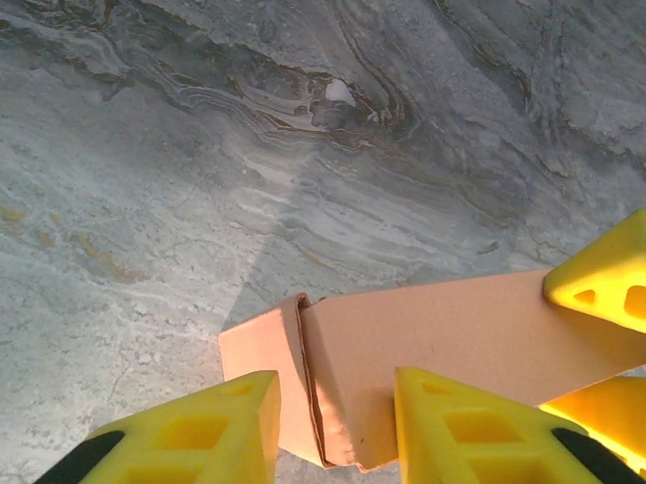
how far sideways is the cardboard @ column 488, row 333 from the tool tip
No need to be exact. right by 0.05 m
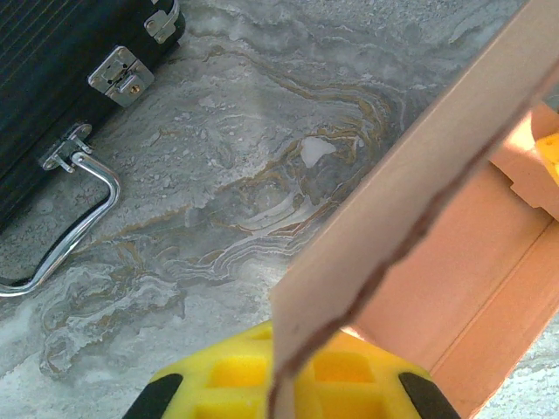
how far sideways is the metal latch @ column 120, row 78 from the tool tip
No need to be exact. left by 0.09 m
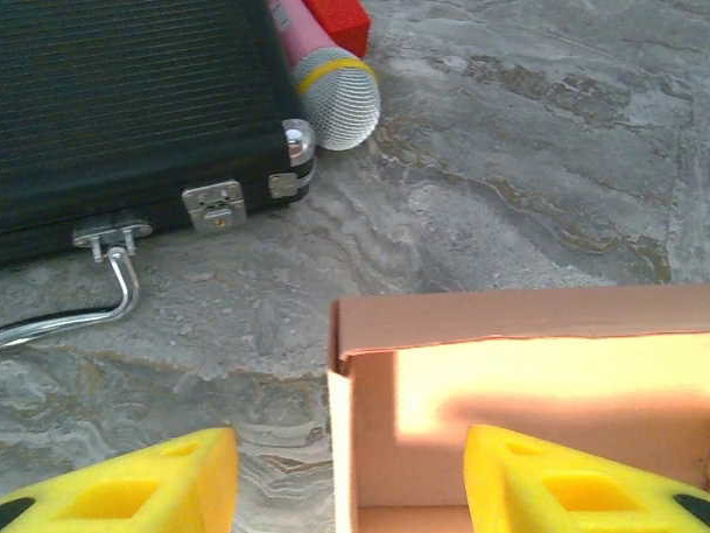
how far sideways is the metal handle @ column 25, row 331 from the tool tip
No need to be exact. left by 0.15 m
